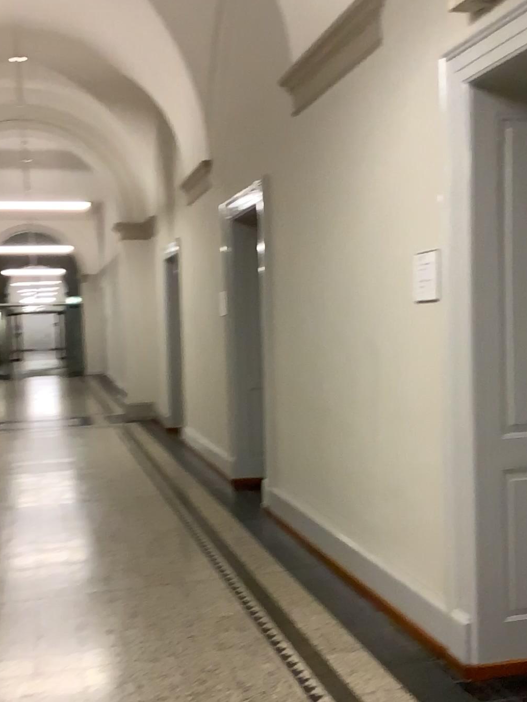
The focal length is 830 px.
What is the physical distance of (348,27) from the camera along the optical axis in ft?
13.4

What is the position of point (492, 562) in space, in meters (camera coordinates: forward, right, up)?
(3.36, 0.93, -0.85)

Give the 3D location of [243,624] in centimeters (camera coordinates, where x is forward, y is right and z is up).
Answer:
(400, -10, -133)

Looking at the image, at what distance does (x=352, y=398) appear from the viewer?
14.0 feet

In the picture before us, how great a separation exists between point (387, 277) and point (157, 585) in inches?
84.0

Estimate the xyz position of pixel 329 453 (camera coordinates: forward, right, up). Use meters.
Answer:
(4.52, 0.36, -0.56)

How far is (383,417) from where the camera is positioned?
4068mm

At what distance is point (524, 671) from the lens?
11.0ft

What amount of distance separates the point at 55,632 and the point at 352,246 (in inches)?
93.9

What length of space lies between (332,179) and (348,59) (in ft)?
1.98

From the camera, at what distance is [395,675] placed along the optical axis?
3399 mm

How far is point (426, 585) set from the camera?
3721 mm

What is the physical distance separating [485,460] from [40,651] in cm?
213

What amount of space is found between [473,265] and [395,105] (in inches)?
45.9

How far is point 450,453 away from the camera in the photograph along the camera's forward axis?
3356 mm

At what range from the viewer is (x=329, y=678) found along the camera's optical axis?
10.9 ft

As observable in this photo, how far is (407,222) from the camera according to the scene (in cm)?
370
